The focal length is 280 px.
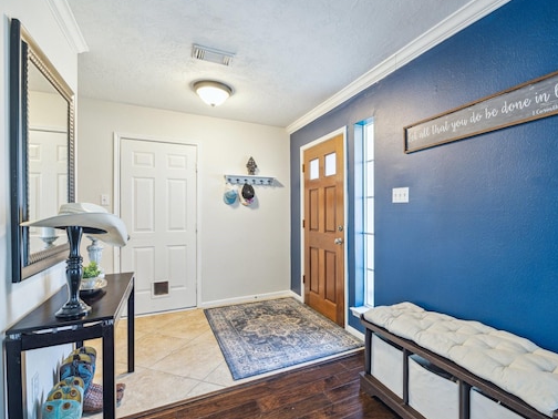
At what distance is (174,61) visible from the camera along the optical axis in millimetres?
2399

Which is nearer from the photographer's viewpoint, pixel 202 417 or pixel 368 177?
pixel 202 417

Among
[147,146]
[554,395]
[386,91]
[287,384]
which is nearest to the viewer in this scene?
[554,395]

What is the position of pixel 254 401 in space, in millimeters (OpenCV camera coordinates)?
(-150, 1216, 1759)

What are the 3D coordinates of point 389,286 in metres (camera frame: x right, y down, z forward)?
(0.93, 0.65, 2.29)

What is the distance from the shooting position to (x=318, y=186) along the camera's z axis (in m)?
3.36

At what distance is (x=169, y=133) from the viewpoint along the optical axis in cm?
350

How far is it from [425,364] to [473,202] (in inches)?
39.2

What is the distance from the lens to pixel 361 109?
8.77 feet

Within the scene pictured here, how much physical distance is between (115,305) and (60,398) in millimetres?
429

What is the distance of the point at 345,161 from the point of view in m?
2.87

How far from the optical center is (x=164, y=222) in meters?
3.46

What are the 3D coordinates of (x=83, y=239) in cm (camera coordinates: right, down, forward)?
(-202, 32, 308)

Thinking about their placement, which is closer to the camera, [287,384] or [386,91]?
[287,384]

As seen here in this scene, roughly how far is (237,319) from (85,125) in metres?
2.64

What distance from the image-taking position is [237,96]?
306cm

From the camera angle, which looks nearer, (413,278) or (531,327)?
(531,327)

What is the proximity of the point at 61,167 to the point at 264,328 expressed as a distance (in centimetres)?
213

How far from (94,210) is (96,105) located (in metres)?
2.43

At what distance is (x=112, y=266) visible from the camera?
3.23 m

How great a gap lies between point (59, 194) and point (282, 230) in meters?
2.68

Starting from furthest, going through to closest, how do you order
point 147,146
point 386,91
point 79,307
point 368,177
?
point 147,146 → point 368,177 → point 386,91 → point 79,307

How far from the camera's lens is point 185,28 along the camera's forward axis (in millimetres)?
1976
